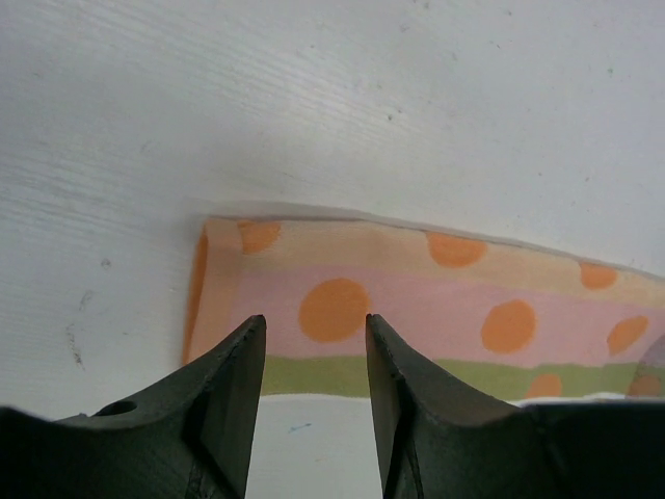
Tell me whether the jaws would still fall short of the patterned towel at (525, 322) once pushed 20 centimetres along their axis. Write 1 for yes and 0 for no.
0

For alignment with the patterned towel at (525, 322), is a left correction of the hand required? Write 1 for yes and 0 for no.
0

